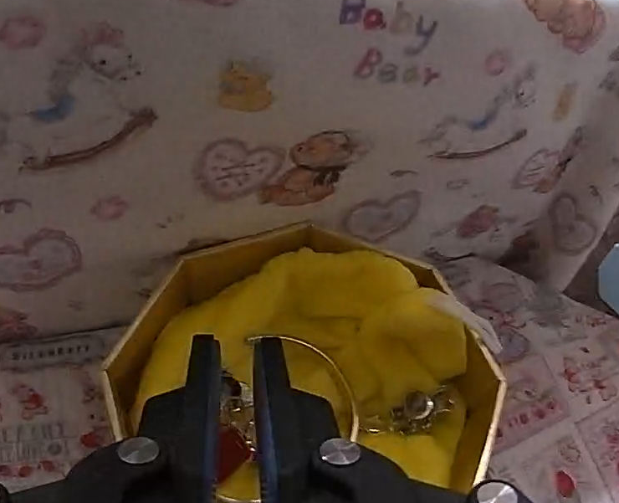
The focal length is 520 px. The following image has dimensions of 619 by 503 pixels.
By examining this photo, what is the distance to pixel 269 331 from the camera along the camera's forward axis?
0.590 feet

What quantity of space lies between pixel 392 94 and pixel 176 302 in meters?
0.10

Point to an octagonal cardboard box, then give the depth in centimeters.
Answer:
[479, 413], 15.9 centimeters

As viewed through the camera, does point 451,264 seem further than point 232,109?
Yes

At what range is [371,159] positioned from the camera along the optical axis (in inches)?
6.61

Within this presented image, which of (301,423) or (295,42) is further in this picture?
(295,42)

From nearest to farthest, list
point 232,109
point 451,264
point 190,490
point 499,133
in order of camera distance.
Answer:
1. point 190,490
2. point 232,109
3. point 499,133
4. point 451,264

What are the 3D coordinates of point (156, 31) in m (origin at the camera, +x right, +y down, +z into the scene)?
(-0.033, -0.049, 0.104)

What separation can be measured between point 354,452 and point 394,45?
99 millimetres

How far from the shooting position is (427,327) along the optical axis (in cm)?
16.5

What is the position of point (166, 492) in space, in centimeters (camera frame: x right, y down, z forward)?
(-2.0, 3.7, 6.9)

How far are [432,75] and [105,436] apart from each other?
160 mm

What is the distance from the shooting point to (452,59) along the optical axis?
136mm

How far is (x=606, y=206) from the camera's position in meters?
0.22

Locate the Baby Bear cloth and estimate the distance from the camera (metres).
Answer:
(149, 61), 0.110 metres

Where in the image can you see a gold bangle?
(351, 397)

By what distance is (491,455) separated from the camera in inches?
7.26

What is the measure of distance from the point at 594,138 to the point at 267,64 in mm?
174

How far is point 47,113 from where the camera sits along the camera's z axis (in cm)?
11.0

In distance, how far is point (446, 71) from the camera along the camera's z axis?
0.457 ft
